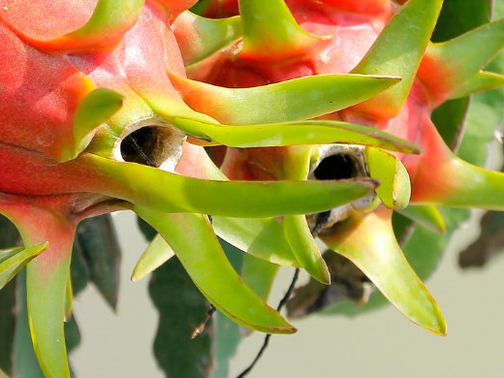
length estimate for the curved green bract at (222, 191) (centimeters):
8.1
viewer distance to the curved green bract at (222, 191) (centimeters):
38.3
